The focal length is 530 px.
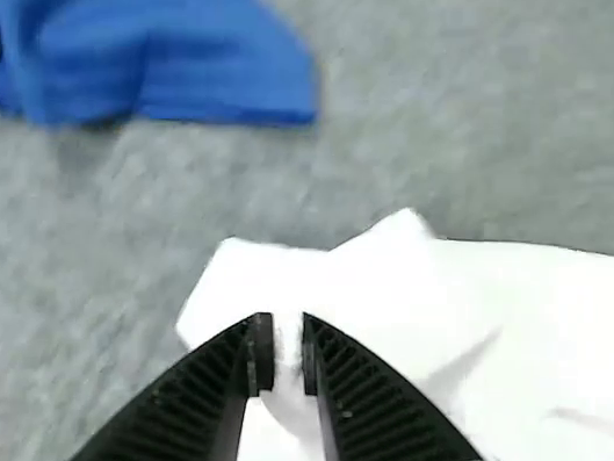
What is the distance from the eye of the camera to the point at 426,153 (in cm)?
22.7

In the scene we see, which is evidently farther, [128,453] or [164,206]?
[164,206]

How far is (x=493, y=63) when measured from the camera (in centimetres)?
23.7

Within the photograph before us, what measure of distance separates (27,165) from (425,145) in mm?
160

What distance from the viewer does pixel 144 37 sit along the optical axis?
19.7 centimetres

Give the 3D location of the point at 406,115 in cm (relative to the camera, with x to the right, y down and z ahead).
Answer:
(4.3, -4.9, 22.8)

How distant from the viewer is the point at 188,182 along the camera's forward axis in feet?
0.688

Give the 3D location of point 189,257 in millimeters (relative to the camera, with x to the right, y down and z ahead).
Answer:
(-46, 10, 206)

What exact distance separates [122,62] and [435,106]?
128 millimetres

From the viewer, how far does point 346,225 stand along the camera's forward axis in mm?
217

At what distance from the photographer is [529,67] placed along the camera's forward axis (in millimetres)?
239

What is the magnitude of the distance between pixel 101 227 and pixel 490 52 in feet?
0.593

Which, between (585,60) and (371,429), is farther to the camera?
(585,60)

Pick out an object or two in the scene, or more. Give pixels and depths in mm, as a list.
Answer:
- blue shirt [132,51]: 197 mm

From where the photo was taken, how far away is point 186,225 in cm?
20.7

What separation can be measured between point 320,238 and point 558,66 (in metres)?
0.135

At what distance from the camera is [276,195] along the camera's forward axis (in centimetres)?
21.4

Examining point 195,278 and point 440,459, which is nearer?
point 440,459
